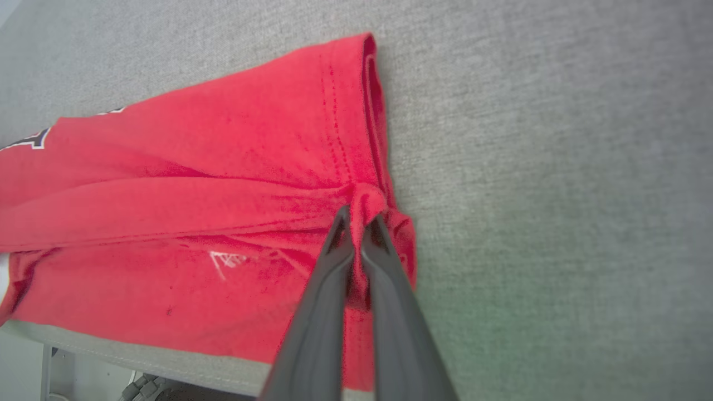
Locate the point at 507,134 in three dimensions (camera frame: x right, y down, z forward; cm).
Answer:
(5.1, -2.1, 9.1)

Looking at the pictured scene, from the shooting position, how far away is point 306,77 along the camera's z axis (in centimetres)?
10.7

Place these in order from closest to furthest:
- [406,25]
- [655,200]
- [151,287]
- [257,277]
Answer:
[655,200] < [406,25] < [257,277] < [151,287]

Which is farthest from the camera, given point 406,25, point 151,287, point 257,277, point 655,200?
point 151,287

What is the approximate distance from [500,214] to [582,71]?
0.172 ft

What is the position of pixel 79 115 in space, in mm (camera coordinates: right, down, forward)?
(-192, -56, 180)

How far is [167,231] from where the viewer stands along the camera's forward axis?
13.6 cm

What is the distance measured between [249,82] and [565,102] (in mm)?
122

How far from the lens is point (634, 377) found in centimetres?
7.9

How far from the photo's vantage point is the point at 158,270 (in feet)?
0.492

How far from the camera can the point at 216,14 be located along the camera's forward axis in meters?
0.140

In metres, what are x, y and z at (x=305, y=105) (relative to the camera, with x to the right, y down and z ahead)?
(-0.020, -0.036, 0.109)

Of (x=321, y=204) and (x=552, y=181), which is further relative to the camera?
(x=321, y=204)

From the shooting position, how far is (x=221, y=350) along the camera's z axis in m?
0.140

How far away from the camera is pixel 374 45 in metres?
0.103

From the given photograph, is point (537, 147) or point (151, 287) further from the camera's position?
point (151, 287)

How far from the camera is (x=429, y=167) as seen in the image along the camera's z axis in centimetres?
9.9

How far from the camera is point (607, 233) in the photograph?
0.267 ft

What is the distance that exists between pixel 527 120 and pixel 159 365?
9.62 inches

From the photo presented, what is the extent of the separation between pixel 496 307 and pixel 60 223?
0.244 metres

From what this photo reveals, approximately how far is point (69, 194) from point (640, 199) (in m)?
0.274

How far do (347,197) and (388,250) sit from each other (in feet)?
0.103

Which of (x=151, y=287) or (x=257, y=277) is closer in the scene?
(x=257, y=277)
